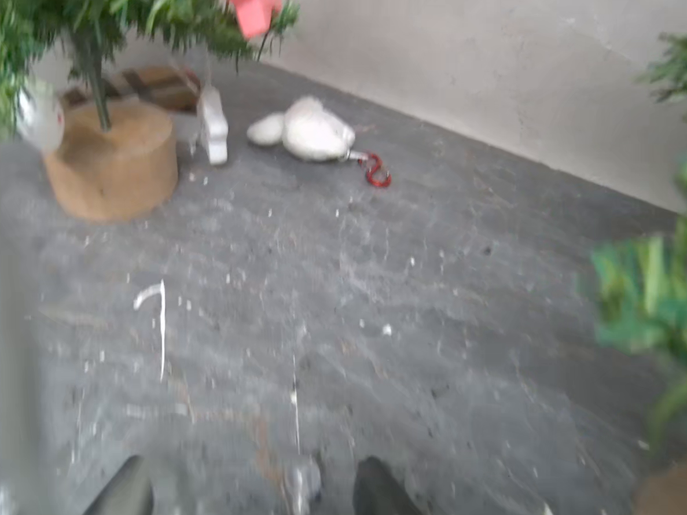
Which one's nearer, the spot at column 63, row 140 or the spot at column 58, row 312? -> the spot at column 58, row 312
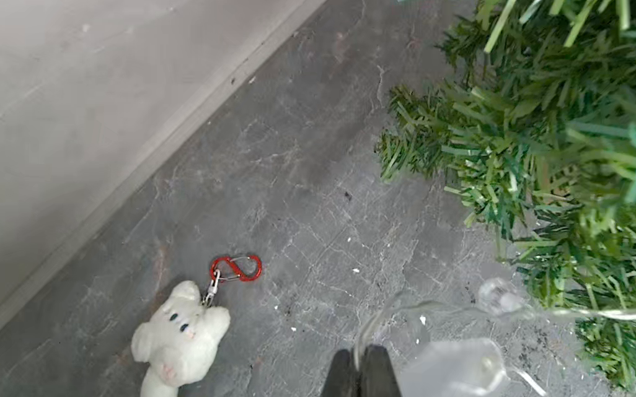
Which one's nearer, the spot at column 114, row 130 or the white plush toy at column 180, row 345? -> the white plush toy at column 180, row 345
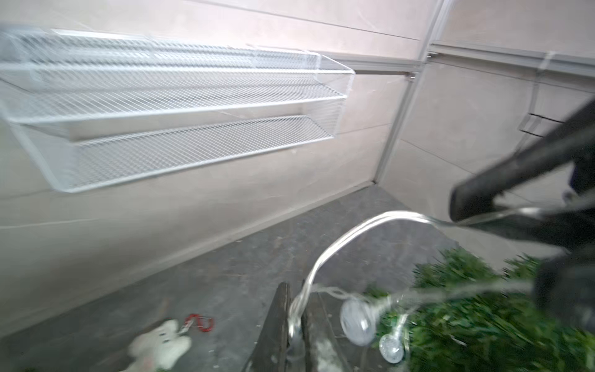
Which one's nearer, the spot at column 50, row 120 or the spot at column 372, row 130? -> the spot at column 50, row 120
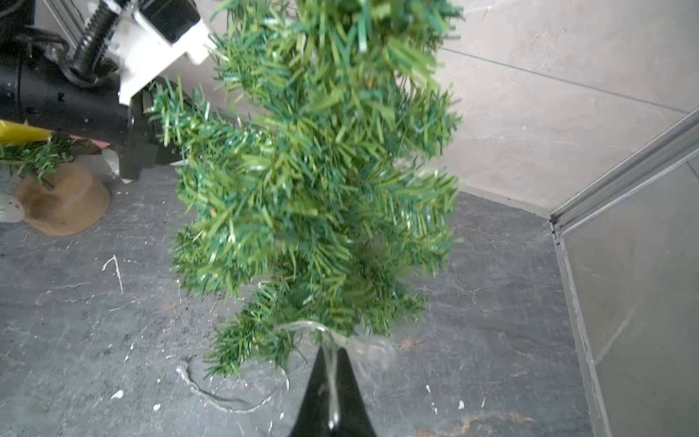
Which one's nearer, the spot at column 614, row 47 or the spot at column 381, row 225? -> the spot at column 381, row 225
